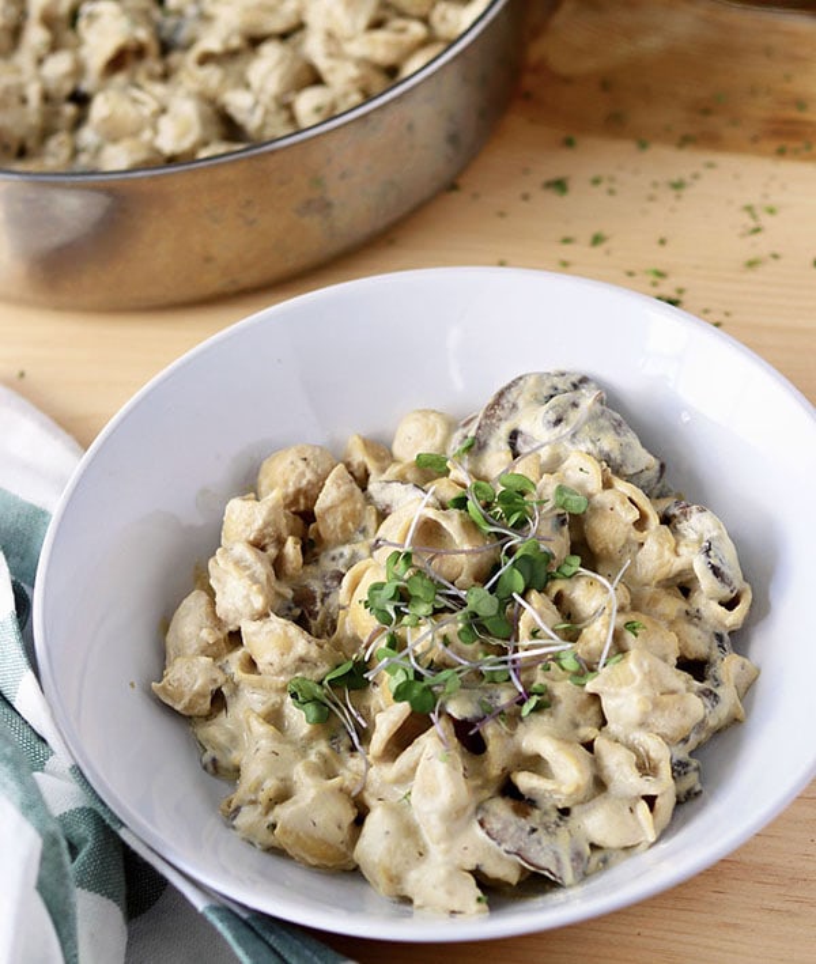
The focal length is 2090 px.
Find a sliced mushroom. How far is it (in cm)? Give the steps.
Position in the image: (555, 428)
Edge pixels: (465, 420), (661, 464)
Apparent span = sqrt((661 - 465)**2 + (464 - 420)**2) = 201 px
Real span ~ 4.9 cm
Depth = focal length * real span / apparent span = 2090 * 4.9 / 201 = 51.0 cm
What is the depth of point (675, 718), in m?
0.450
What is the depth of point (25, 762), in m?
0.471
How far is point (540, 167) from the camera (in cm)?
66.9
